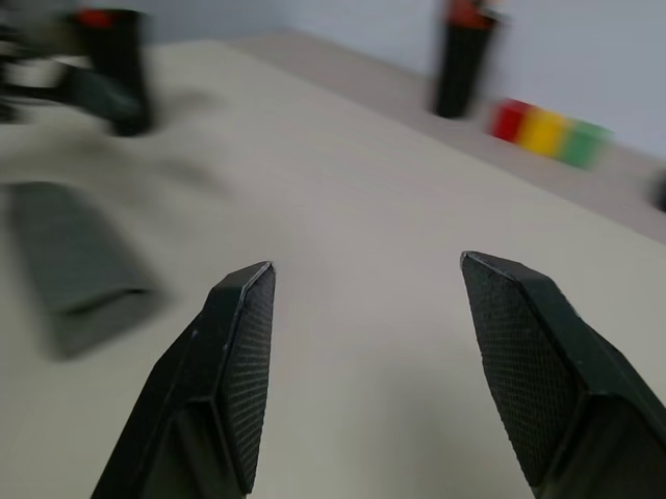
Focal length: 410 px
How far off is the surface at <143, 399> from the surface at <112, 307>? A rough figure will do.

9 inches

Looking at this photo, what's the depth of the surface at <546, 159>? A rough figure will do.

19 inches

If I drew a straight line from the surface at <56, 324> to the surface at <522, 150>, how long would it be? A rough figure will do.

20 inches

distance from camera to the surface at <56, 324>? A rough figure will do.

10 inches

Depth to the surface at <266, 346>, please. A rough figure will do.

3 inches

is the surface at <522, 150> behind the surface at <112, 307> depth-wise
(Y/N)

Y

